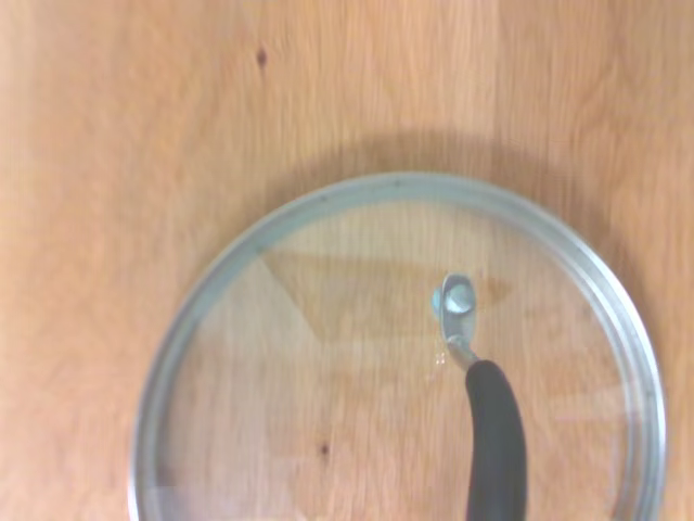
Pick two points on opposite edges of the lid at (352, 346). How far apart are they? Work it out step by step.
Real size: about 17.1 cm
Opposite edges: (161, 347), (649, 345)
Apparent size = sqrt((649 - 161)^2 + (347 - 345)^2) = 488 px
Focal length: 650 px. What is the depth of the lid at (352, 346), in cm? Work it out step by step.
Depth = focal length * real size / apparent size = 650 * 17.1 / 488 = 22.8 cm
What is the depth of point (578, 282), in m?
0.235
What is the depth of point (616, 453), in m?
0.244
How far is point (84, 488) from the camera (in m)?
0.207
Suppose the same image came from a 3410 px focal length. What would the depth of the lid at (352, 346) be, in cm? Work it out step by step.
Depth = focal length * real size / apparent size = 3410 * 17.1 / 488 = 119.5 cm
